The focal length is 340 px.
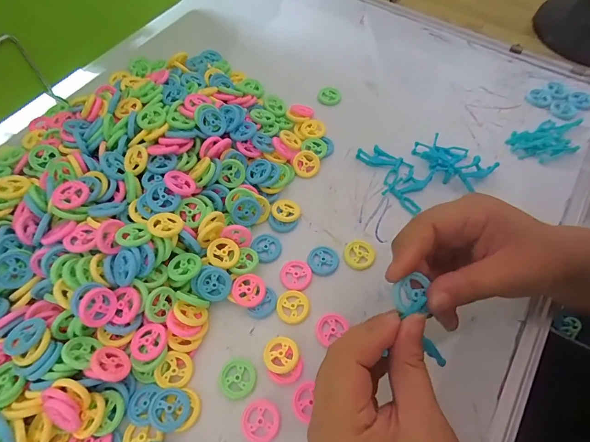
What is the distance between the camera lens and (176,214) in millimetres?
319

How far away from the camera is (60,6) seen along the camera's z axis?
61.1 centimetres

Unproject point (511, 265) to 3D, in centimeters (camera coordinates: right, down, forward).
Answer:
(13.5, 2.8, 21.7)

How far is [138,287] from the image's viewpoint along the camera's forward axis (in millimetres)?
285

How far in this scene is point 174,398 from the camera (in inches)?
10.57

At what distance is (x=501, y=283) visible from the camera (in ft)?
0.706

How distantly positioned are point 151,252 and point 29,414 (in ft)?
0.463

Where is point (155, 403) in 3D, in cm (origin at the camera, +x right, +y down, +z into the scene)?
(-10.8, 14.1, 26.4)

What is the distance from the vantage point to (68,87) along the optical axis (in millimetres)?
505

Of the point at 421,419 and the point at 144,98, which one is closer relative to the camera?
the point at 421,419

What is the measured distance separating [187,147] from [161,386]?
220 mm

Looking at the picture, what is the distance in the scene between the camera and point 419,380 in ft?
0.629

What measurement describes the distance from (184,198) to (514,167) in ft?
1.210

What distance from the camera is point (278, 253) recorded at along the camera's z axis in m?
0.341

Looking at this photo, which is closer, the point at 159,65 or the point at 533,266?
the point at 533,266

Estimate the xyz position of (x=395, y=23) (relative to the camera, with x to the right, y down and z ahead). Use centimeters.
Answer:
(15.6, -30.9, 54.0)

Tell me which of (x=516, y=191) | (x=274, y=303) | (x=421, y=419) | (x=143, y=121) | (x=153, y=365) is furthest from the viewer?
(x=516, y=191)

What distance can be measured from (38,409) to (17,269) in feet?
0.364

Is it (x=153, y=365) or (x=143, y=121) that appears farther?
(x=143, y=121)

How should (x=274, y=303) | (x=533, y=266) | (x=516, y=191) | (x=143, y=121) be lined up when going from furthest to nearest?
(x=516, y=191)
(x=143, y=121)
(x=274, y=303)
(x=533, y=266)

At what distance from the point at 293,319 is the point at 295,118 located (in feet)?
0.788

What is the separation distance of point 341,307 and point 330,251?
56 millimetres

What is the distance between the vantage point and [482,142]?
0.419m
